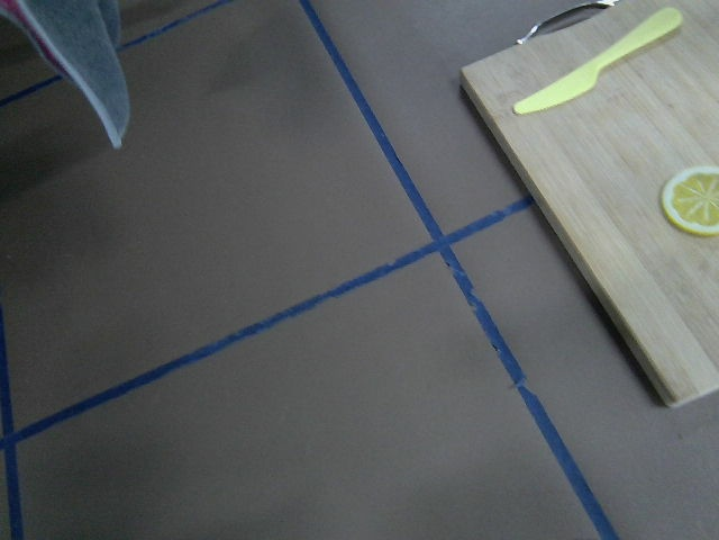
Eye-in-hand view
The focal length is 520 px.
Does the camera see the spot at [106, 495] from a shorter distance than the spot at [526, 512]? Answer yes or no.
no
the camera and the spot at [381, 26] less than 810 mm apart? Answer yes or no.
yes
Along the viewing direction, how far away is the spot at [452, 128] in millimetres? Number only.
479
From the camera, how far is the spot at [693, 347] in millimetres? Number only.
351
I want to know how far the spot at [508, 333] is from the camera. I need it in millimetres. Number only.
393
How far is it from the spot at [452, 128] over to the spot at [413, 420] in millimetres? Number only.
263
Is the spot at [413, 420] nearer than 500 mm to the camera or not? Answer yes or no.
yes
